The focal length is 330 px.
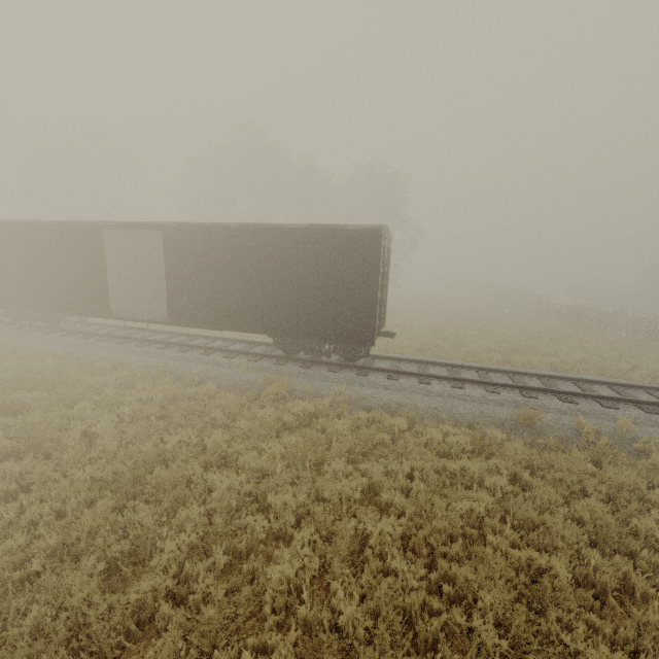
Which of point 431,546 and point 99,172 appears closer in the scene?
point 431,546

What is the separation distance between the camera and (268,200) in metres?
32.9

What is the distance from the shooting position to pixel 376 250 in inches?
399

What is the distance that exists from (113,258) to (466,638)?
1952 cm

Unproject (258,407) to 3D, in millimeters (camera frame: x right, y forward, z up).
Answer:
(-2050, 9578, -2260)

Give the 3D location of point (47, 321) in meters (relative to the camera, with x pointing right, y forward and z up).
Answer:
(-12.89, 15.09, 0.35)

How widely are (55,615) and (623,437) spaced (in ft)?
37.9

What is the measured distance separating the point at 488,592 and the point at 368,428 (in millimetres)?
4319

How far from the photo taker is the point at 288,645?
3.66 meters

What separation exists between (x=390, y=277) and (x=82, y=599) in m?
34.1

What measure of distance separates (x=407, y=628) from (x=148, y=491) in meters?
4.67

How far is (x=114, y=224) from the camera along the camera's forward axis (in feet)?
40.2

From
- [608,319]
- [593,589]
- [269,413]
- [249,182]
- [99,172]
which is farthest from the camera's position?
[99,172]

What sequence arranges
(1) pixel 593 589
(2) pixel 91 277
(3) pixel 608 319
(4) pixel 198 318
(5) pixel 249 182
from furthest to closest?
(5) pixel 249 182 → (3) pixel 608 319 → (2) pixel 91 277 → (4) pixel 198 318 → (1) pixel 593 589

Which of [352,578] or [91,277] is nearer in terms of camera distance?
[352,578]

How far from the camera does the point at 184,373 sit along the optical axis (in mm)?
11492

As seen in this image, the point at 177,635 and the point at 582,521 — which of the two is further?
the point at 582,521

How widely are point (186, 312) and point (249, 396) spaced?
15.2 ft

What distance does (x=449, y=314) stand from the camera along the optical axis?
85.7 ft

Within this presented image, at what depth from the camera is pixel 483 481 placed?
21.9ft

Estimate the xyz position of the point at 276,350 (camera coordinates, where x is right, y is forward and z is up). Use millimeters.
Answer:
(-2237, 13898, -890)

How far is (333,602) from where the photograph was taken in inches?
167

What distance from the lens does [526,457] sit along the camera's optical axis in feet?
24.9
